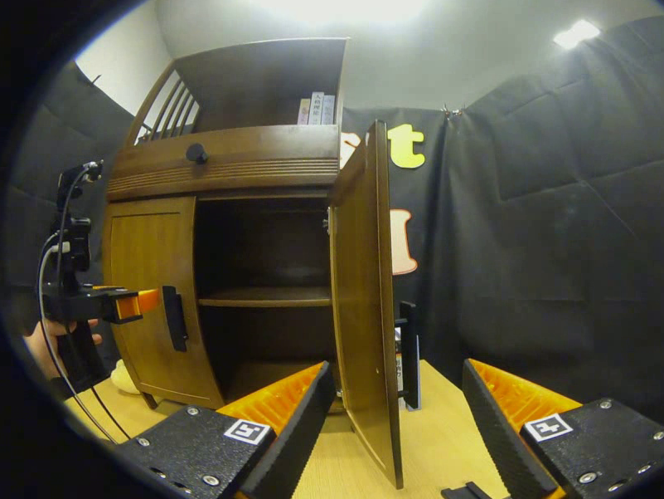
What's the distance to point x=501, y=338 from the camera position, in centimetres?
70.8cm or so.
Can you tell if point x=360, y=328 is closer to the camera than the light wooden floor at x=437, y=439? (Y/N)
Y
Is the distance from the camera to point x=489, y=83 greater than the distance to point x=348, y=238? (Y/N)
Y
